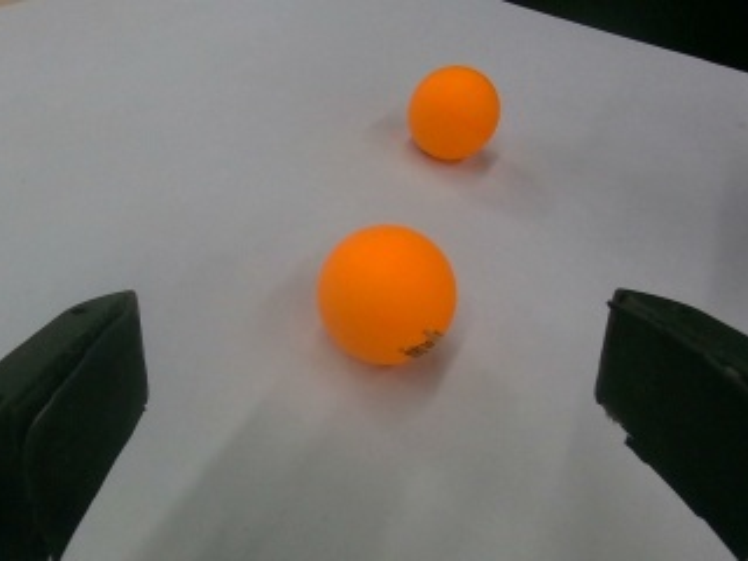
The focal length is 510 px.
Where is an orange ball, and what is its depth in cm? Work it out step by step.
Pixel: (384, 279)
Opposite edges: (386, 225), (386, 363)
Size in pixels = 363 - 225 = 138 px
True size: about 3.8 cm
Distance from the camera = focal length * true size / size in pixels = 510 * 3.8 / 138 = 14.0 cm
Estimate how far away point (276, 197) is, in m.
0.205
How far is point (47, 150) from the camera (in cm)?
21.2
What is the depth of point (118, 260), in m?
0.174
